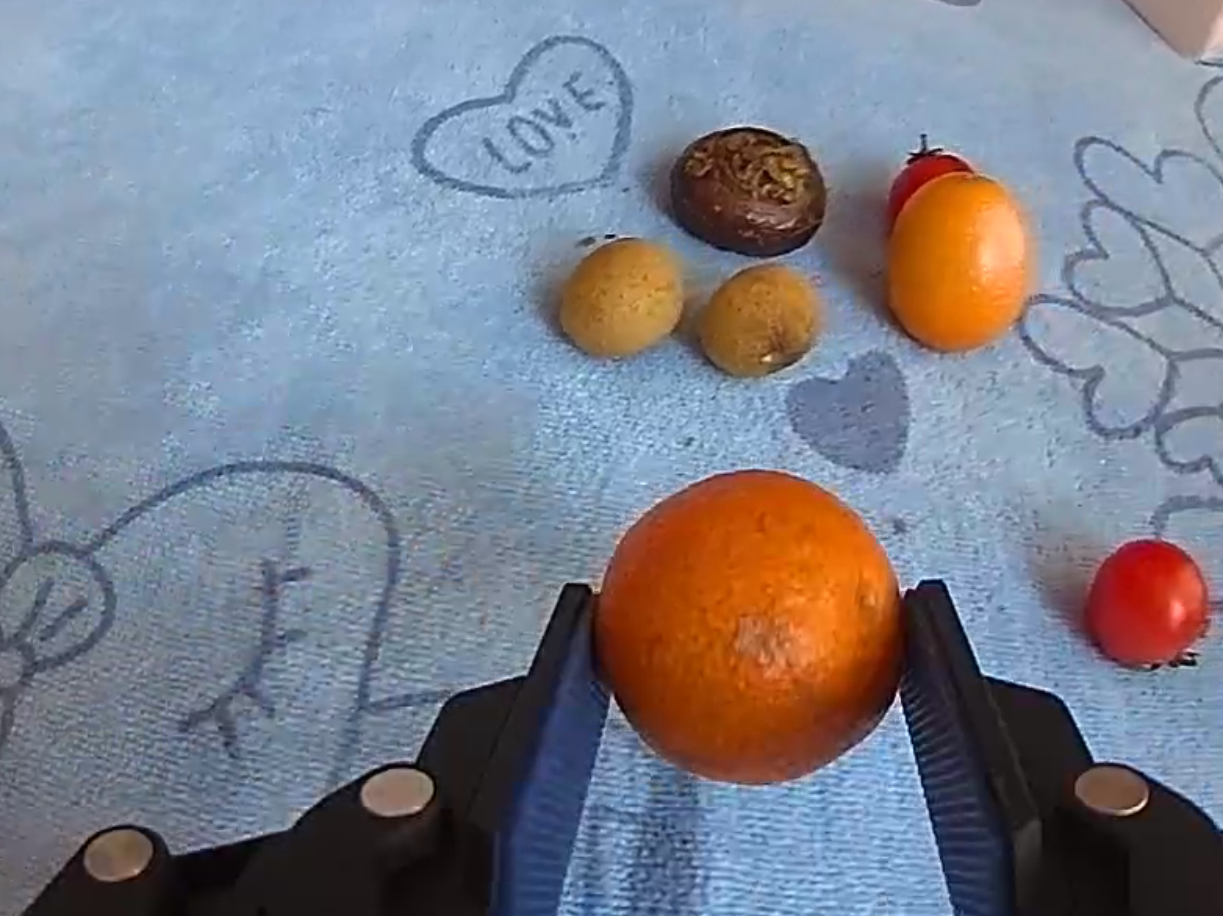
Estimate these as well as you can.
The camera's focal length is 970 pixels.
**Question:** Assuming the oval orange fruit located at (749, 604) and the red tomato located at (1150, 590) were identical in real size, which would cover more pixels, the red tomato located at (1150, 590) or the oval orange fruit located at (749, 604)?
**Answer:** the oval orange fruit

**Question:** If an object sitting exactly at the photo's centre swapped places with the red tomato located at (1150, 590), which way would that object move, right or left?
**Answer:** right

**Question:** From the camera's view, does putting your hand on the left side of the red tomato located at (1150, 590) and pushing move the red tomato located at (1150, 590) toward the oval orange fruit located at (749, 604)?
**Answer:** no

